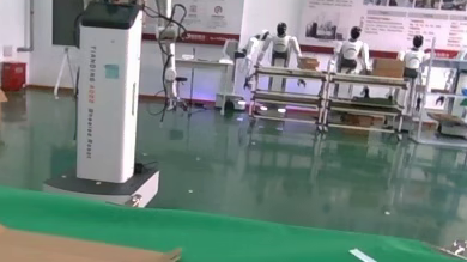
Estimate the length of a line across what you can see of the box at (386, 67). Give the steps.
True span ≈ 35.6 cm
Opposite edges: (373, 66), (404, 69)
Span in pixels = sqrt((404 - 373)^2 + (69 - 66)^2) = 31 px
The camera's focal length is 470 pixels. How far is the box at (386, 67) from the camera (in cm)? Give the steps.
Depth = focal length * true span / span in pixels = 470 * 35.6 / 31 = 539.7 cm
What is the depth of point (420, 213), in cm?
328.1
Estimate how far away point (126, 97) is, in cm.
253.2
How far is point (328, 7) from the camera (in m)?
6.053
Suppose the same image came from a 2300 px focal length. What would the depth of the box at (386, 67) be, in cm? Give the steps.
Depth = focal length * true span / span in pixels = 2300 * 35.6 / 31 = 2641.3 cm
